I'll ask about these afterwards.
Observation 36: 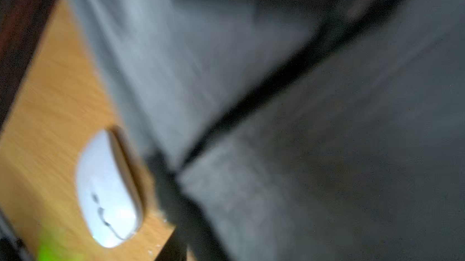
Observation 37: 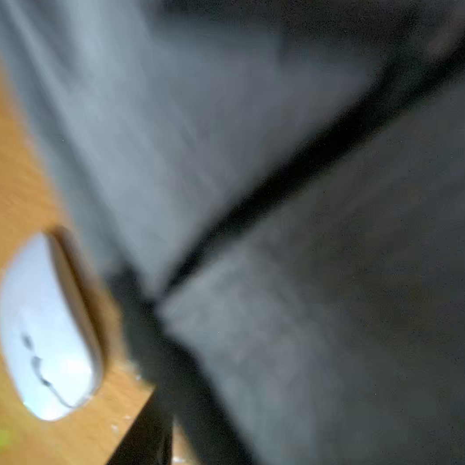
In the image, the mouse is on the left.
